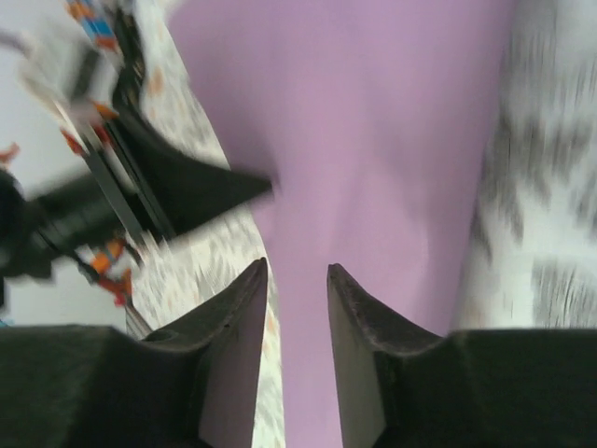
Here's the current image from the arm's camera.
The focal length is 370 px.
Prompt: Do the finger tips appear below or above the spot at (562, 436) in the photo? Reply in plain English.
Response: In the photo, the finger tips are above the spot at (562, 436).

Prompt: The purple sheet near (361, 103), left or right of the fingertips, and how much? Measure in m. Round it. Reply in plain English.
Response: Just about 0.04m to the right.

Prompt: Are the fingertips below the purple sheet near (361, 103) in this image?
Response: Yes.

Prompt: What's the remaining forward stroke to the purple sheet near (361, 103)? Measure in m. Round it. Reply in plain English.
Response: About 0.13m along the axis.

